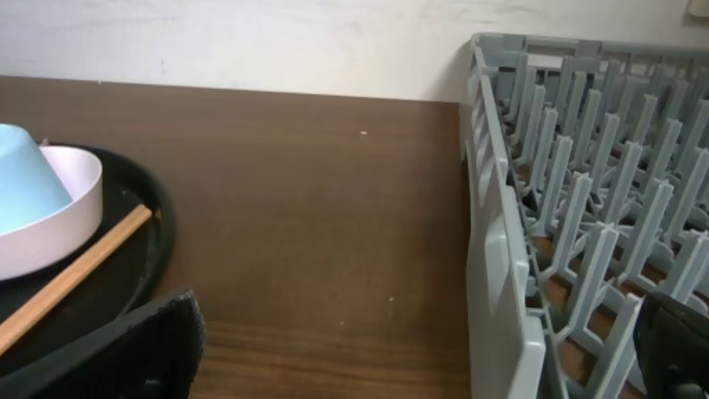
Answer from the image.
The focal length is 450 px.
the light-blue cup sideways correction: 268 millimetres left.
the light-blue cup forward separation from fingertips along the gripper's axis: 189 millimetres.
